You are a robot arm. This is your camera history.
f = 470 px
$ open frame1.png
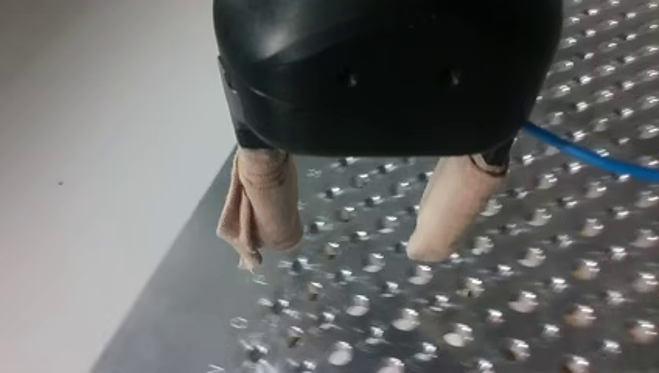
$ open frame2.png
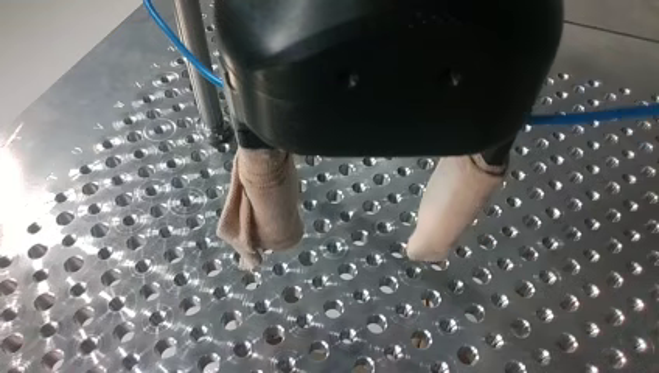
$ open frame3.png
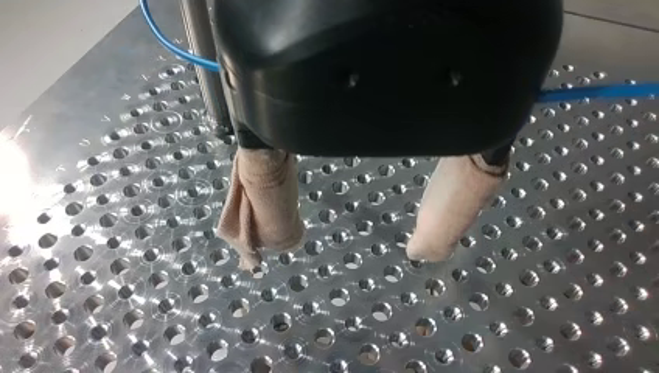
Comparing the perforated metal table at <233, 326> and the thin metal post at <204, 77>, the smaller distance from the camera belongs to the perforated metal table.
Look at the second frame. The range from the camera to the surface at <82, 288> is 21.4 cm.
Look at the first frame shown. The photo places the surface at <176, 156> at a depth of 25.3 cm.
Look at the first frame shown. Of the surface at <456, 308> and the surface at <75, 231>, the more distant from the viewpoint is the surface at <75, 231>.
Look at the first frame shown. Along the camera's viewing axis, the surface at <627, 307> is 17.6 cm out.
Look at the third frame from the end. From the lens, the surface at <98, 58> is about 31.8 cm away.
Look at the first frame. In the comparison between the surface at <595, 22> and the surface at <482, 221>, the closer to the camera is the surface at <482, 221>.
